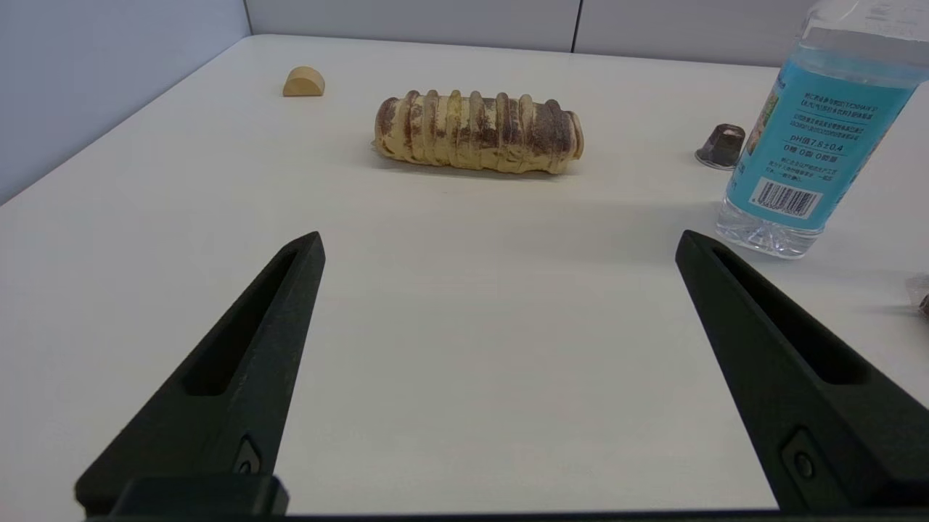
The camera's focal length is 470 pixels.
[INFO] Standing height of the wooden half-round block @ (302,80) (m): 0.018
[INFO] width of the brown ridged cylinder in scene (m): 0.053
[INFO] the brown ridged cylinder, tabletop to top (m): 0.042
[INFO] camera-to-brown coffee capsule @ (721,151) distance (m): 0.367
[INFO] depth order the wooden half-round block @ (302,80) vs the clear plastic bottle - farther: wooden half-round block
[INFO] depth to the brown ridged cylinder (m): 0.330
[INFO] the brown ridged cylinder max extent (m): 0.150
